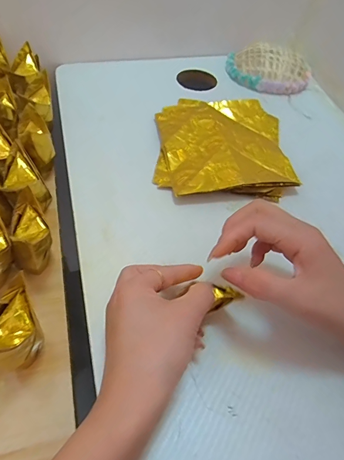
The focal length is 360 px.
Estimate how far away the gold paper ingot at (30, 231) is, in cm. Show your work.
Opposite edges: (21, 190), (38, 274)
Real size ≈ 7.3 cm
Size in the image = √((38 - 21)² + (274 - 190)²) = 86 px
Depth = focal length · real size / size in the image = 360 · 7.3 / 86 = 30.6 cm
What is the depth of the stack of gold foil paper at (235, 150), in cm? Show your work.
Opposite edges: (152, 180), (299, 180)
Real size ≈ 17.3 cm
Size in the image = 299 - 152 = 147 px
Depth = focal length · real size / size in the image = 360 · 17.3 / 147 = 42.4 cm
